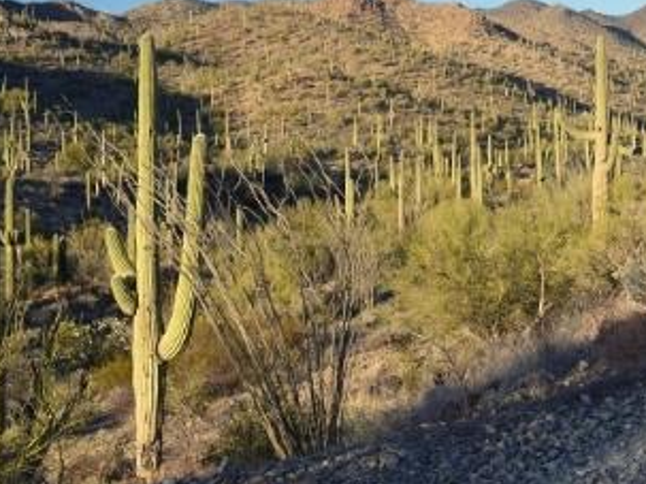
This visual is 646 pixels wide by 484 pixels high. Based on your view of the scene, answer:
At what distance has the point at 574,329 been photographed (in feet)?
40.1

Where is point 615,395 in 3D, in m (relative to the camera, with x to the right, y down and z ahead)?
(2.20, 1.15, 8.38)

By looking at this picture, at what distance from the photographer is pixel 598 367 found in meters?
9.81

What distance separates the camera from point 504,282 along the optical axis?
17.0 metres

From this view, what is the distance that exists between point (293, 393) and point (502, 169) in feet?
96.6

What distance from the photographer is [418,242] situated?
62.4ft

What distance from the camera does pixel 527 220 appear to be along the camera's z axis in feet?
60.3

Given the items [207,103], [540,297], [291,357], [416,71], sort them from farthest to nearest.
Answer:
[416,71], [207,103], [540,297], [291,357]

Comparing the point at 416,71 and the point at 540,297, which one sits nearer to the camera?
the point at 540,297

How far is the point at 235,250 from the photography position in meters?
7.72

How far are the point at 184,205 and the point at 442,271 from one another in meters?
9.16

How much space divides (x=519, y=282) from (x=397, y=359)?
2344 millimetres

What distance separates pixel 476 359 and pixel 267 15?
62.0 m

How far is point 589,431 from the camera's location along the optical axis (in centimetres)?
735

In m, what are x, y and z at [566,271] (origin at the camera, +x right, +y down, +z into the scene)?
(3.76, 0.46, 17.09)

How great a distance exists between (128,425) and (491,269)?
5.92 metres

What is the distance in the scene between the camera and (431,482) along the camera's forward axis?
6.54m

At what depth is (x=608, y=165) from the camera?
20306 mm

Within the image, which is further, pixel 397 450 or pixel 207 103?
pixel 207 103

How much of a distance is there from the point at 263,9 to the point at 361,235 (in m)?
69.2

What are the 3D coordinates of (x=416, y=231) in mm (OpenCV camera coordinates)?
(1840, -218, 21630)

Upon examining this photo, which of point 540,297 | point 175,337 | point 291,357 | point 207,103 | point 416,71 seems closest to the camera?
point 291,357

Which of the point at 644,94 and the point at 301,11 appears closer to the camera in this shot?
the point at 644,94
